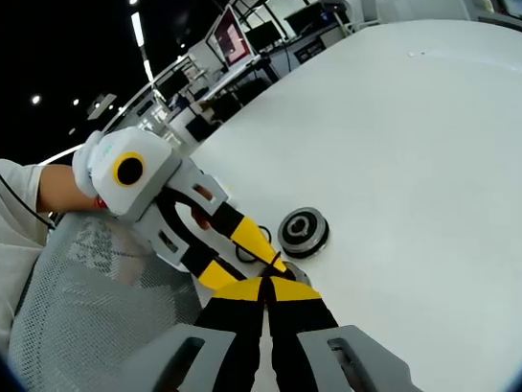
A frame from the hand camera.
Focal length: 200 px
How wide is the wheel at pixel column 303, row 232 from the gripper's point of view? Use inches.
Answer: Something like 1.6 in.
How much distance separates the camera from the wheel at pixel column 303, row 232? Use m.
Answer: I'd estimate 0.153 m.
